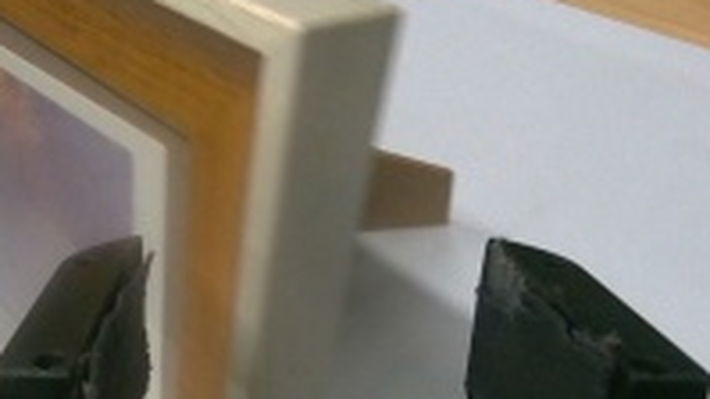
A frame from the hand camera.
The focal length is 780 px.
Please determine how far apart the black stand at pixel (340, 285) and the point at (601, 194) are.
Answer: Not in this picture
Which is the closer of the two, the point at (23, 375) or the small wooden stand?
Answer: The point at (23, 375)
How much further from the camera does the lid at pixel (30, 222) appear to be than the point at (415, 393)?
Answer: Not found
